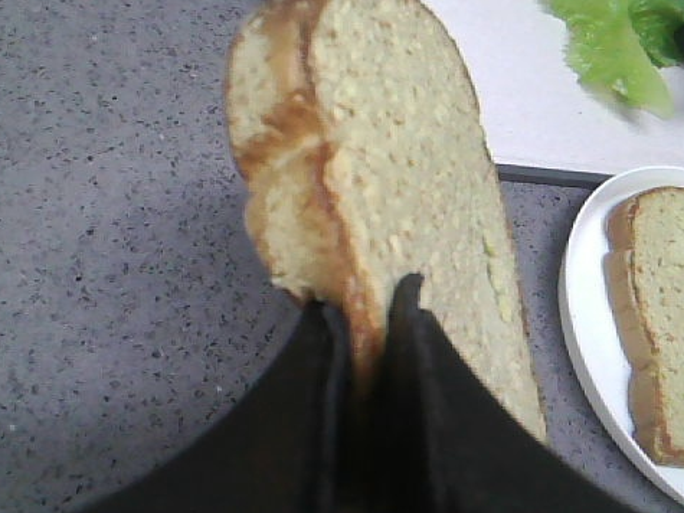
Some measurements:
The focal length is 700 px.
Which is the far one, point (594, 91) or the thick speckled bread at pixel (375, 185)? Point (594, 91).
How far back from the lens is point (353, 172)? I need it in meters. ~0.121 meters.
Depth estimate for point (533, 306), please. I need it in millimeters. ~331 millimeters.
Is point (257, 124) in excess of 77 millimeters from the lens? Yes.
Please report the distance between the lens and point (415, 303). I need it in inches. ~4.7 inches.
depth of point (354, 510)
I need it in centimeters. ~11.0 centimeters.
